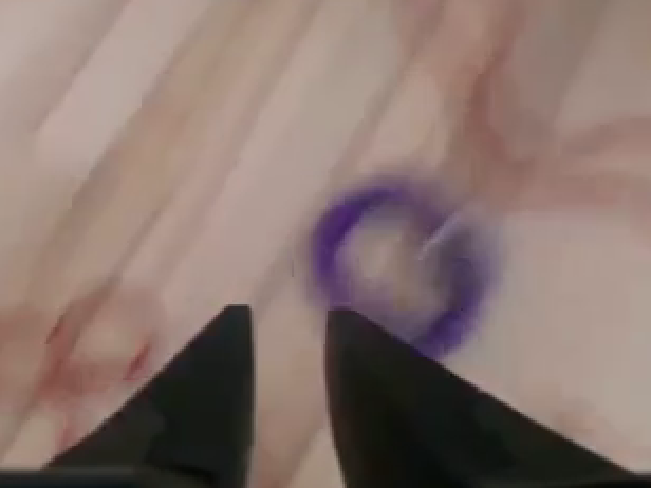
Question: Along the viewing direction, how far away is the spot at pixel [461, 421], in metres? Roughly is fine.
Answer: 0.07 m

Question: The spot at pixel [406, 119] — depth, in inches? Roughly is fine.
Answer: 9 in

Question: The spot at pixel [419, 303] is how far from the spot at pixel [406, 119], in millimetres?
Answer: 60 mm

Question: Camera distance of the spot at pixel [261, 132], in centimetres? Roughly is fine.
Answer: 22 cm

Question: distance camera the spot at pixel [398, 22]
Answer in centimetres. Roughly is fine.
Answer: 23 cm

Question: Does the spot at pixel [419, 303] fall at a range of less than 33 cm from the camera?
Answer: yes

